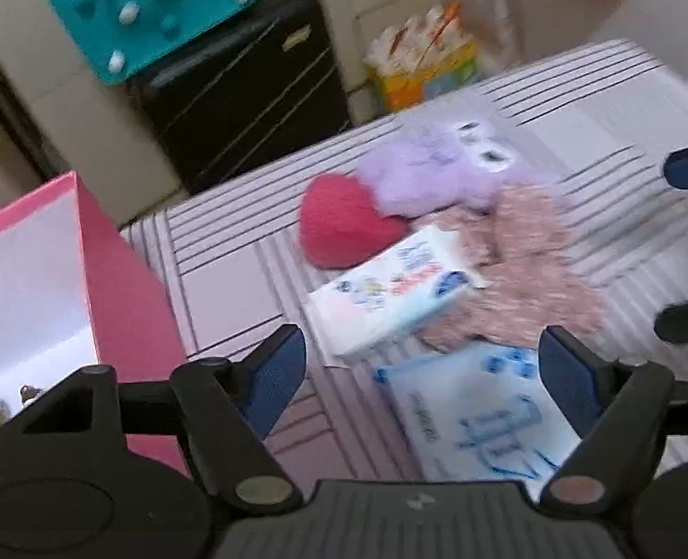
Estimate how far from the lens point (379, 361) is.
Approximately 10.9 inches.
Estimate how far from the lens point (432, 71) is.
Approximately 44.4 inches.
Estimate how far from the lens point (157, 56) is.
Approximately 29.7 inches.
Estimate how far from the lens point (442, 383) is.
Approximately 9.6 inches.
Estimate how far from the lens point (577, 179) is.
Approximately 12.3 inches.
